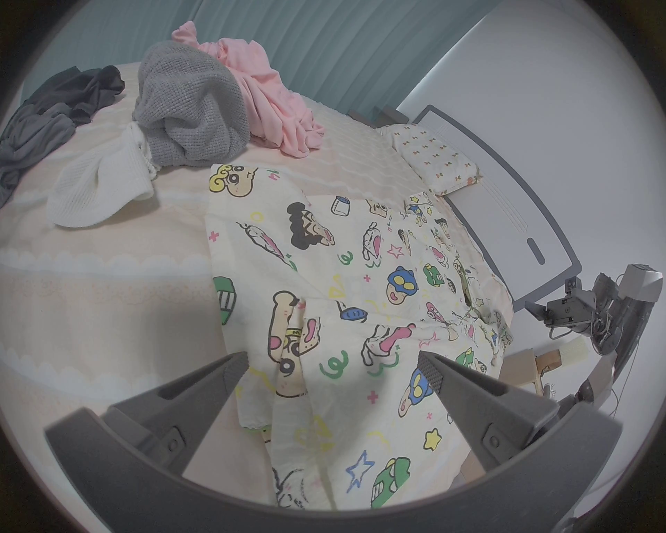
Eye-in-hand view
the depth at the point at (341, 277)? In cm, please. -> 16.5 centimetres
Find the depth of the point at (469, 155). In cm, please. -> 84.0 centimetres
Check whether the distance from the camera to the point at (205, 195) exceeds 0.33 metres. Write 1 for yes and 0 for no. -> 0
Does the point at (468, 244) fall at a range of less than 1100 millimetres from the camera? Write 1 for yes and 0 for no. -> 1
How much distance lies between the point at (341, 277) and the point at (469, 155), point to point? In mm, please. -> 1296 millimetres
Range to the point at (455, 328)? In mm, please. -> 203 millimetres
